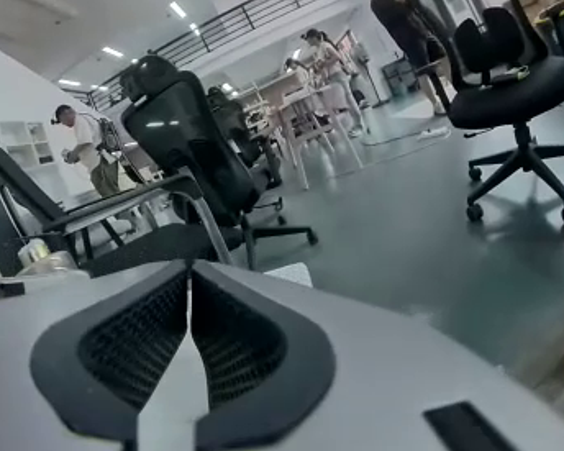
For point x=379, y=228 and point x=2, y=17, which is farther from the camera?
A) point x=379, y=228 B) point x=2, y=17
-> B
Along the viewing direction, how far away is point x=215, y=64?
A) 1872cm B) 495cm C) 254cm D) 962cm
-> B
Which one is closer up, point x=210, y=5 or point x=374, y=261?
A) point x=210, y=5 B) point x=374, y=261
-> B
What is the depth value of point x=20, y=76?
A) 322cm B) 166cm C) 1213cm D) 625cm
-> B
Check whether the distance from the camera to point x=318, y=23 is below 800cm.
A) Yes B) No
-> A
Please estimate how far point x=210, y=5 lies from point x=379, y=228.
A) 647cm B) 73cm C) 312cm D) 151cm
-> A
